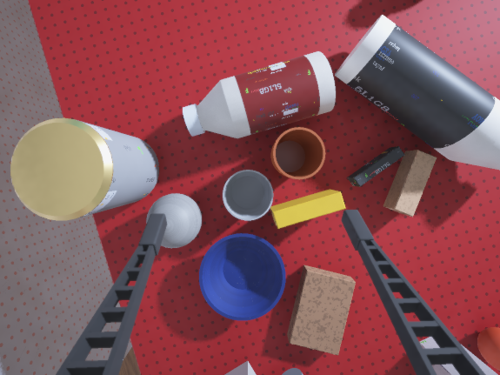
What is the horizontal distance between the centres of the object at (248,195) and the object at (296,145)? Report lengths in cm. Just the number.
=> 6.0
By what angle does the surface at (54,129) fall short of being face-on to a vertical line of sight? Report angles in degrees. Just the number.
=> 0
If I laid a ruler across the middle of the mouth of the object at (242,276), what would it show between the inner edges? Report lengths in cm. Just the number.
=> 8.1
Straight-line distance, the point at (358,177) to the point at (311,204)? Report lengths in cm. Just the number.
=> 6.2
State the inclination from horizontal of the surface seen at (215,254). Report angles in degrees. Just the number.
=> 47
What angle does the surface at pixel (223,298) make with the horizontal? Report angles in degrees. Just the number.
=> 45
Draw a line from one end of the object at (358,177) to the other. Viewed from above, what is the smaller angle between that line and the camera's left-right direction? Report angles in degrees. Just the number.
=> 35
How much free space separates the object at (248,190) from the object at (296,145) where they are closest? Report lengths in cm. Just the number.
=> 1.3
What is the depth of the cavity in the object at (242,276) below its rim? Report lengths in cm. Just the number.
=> 2.0
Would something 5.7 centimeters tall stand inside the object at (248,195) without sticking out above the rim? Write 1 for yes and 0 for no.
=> 0
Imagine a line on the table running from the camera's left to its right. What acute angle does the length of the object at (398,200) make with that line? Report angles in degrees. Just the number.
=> 67
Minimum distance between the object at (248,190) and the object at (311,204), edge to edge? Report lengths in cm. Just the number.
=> 0.5
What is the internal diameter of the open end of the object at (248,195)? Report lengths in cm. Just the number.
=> 4.6
